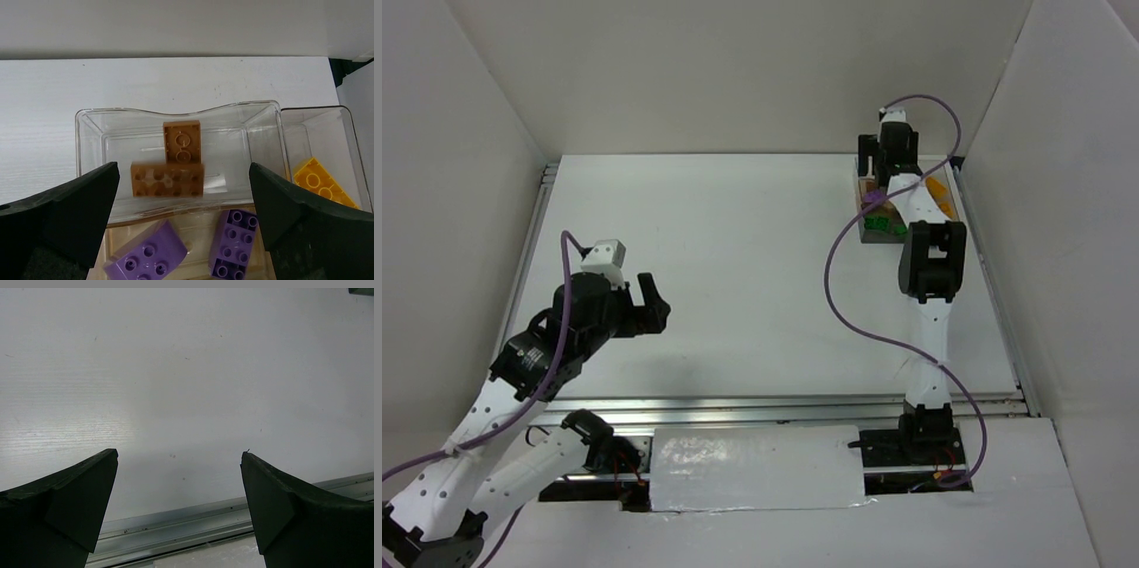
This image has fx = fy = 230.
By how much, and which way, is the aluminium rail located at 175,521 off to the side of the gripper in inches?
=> 0.5 in to the left.
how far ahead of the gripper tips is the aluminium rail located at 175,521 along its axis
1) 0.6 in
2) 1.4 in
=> 2)
